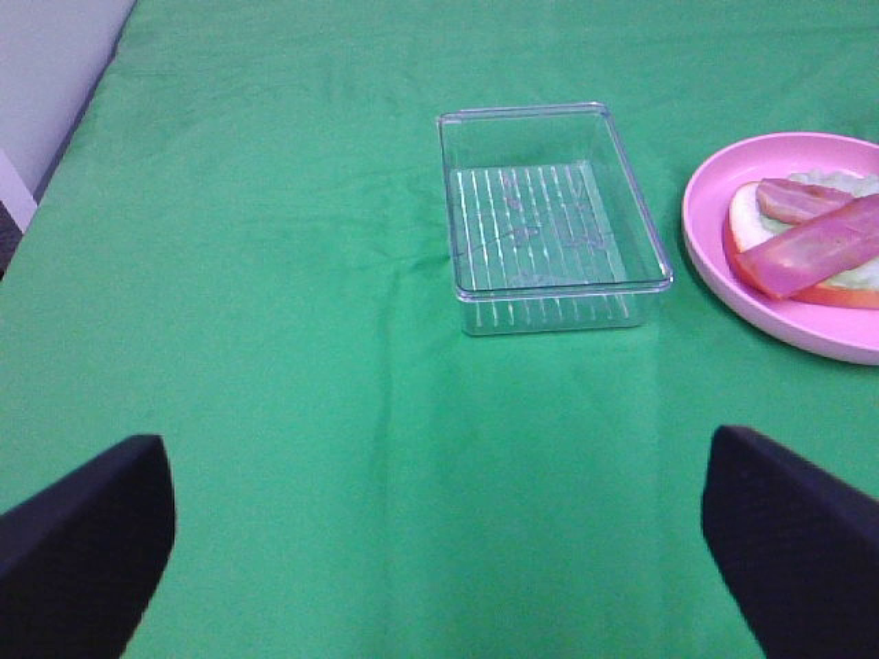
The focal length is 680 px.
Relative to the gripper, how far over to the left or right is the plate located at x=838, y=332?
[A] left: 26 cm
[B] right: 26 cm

B

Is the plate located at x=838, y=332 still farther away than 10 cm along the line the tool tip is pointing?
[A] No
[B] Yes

B

